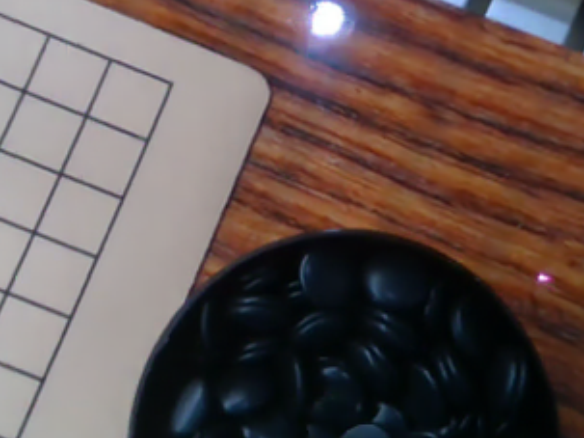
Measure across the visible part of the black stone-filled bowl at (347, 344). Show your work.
Real size ≈ 11.7 cm
Edge pixels: (150, 357), (540, 366)
Size in the image = √((540 - 150)² + (366 - 357)²) = 390 px
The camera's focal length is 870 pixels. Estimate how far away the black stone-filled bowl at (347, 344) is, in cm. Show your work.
Depth = focal length · real size / size in the image = 870 · 11.7 / 390 = 26.1 cm
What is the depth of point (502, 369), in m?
0.265
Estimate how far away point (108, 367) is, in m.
0.302
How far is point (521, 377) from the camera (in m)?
0.264
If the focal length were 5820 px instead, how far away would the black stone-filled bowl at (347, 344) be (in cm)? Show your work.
Depth = focal length · real size / size in the image = 5820 · 11.7 / 390 = 174.6 cm
